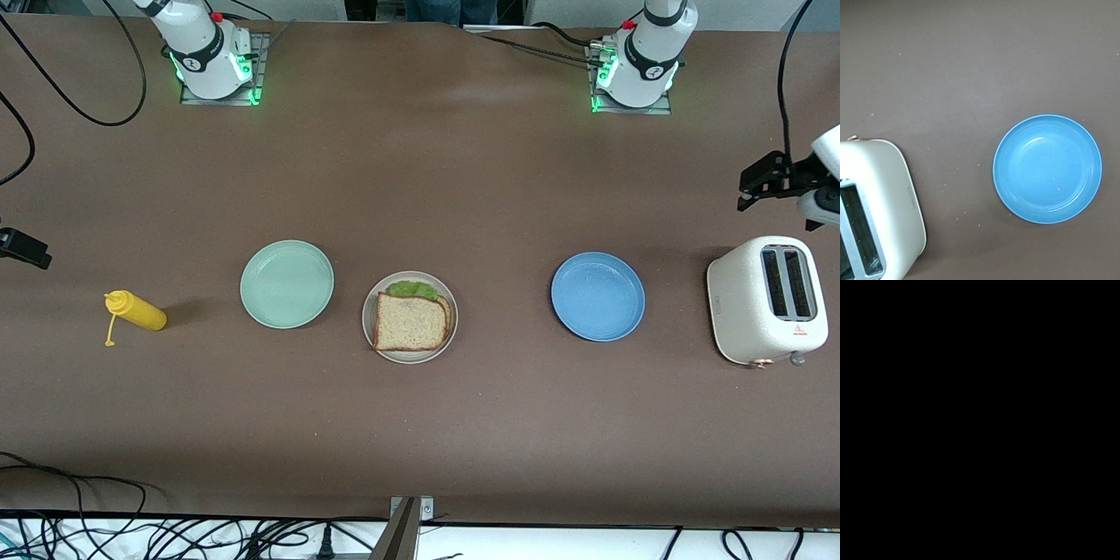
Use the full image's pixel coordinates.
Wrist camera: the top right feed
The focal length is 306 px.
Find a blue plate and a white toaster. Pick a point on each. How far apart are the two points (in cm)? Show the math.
Blue plate: at (1048, 168), depth ≈ 56.6 cm
White toaster: at (853, 215), depth ≈ 43.5 cm
Difference across the image ≈ 30.9 cm
Depth difference = 56.6 - 43.5 = 13.1 cm
Straight-line distance = √(difference across the image² + depth difference²) = √(30.9² + 13.1²) = 33.6 cm
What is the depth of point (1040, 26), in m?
0.549
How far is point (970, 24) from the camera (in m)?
0.546
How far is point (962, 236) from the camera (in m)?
0.584
